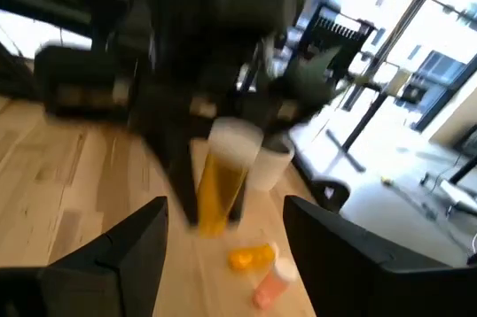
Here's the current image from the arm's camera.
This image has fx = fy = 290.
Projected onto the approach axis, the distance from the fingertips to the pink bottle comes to 0.131 m.
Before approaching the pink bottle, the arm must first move 0.067 m right and 0.156 m down.
